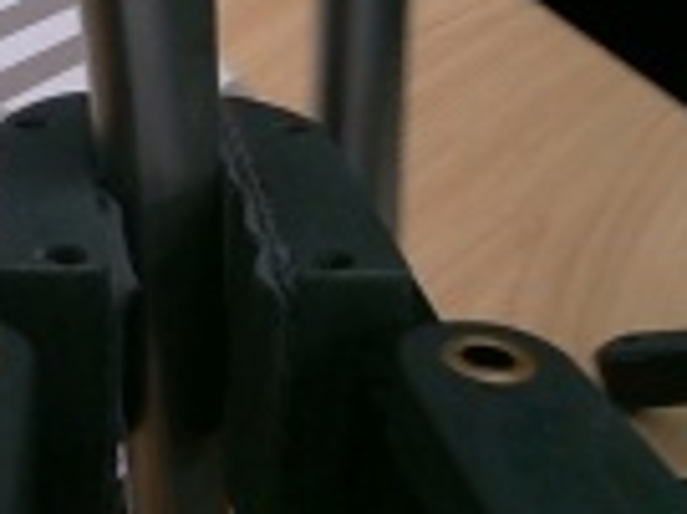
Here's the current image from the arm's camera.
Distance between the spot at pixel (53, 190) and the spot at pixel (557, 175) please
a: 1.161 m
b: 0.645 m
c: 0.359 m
c
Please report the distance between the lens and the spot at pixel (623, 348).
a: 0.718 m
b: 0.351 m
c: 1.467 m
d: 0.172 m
b
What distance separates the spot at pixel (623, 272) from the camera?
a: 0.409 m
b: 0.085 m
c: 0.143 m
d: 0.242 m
a
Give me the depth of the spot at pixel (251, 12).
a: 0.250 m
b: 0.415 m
b
